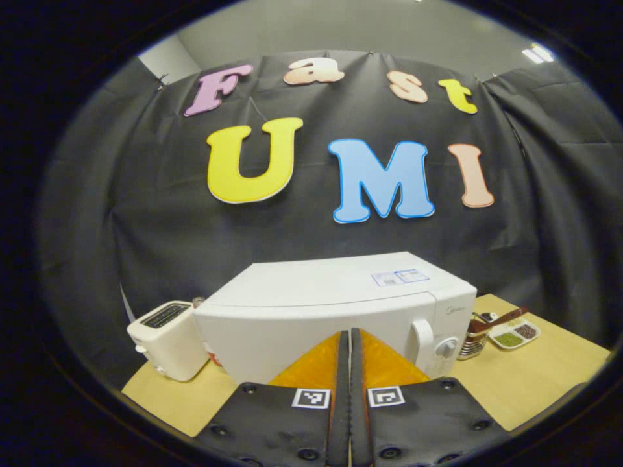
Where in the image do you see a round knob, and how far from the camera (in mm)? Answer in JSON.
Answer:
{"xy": [447, 347], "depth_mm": 231}

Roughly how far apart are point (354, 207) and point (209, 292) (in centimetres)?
60.8

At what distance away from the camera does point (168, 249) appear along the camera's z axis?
638mm

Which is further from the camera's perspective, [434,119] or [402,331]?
[434,119]

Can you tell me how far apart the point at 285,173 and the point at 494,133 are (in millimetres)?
1026

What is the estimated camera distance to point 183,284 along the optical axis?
0.655m

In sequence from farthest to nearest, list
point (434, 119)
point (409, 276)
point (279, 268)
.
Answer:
point (434, 119), point (279, 268), point (409, 276)

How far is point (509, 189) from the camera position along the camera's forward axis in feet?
1.953

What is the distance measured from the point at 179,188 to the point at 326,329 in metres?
0.720

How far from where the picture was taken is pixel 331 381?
77mm

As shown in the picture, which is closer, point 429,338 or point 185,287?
point 429,338

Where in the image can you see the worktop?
(533, 382)

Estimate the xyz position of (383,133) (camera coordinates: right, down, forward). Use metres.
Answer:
(0.244, -0.411, 0.634)

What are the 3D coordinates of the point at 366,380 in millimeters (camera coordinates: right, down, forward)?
(23, 81, 74)

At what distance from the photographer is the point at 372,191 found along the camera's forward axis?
62.9 centimetres

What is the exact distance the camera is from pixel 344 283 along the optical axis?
0.329 metres

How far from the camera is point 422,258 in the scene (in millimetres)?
630

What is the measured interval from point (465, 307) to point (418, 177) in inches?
21.61

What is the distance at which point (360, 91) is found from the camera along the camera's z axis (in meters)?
0.646
